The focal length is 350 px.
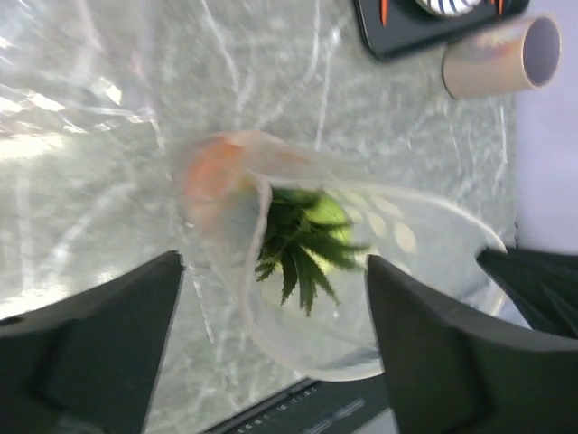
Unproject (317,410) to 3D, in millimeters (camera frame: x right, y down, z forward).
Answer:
(43, 277, 509)

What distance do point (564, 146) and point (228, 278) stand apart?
2.022 ft

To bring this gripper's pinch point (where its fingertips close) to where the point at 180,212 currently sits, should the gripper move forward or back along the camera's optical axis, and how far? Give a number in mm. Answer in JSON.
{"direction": "forward", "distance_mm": 226}

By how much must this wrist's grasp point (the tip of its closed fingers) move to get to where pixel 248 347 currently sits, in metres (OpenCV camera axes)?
(-0.043, 0.143, 0.292)

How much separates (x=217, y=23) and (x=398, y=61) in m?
0.252

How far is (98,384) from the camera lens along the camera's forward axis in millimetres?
86

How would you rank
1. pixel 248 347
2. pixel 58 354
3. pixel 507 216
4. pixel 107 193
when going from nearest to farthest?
1. pixel 58 354
2. pixel 107 193
3. pixel 248 347
4. pixel 507 216

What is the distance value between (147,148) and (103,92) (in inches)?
2.44

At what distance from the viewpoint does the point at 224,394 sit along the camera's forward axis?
0.437 m

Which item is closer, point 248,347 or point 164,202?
point 164,202

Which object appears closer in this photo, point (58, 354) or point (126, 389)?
point (58, 354)

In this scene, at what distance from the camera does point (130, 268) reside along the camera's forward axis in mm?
361

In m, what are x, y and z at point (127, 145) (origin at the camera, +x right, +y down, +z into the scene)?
(-0.155, -0.072, 0.341)

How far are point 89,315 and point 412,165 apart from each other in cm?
50.5

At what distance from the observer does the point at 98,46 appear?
1.037 feet

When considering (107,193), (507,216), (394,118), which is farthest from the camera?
(507,216)

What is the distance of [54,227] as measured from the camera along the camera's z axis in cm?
32.4

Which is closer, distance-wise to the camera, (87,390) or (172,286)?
(87,390)

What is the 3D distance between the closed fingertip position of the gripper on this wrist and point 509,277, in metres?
0.155

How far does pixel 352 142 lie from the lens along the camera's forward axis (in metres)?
0.463

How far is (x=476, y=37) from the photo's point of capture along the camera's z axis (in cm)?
47.9

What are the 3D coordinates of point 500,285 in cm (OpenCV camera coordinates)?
(13.5, 4.2, 22.2)

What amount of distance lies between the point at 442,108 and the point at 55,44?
0.492m

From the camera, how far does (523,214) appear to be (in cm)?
68.8

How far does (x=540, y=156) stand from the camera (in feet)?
2.095

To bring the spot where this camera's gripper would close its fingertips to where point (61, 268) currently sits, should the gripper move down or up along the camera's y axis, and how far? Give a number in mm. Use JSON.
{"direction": "down", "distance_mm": 29}

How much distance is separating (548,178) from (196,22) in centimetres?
65.1
